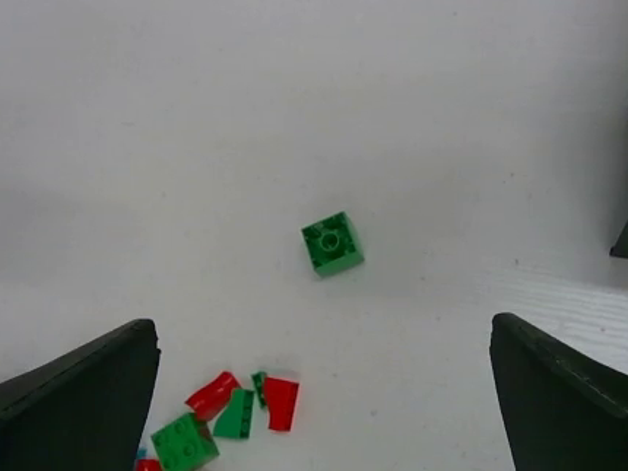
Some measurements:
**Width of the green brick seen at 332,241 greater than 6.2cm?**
No

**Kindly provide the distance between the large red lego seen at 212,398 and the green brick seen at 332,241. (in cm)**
Roughly 13.1cm in a straight line.

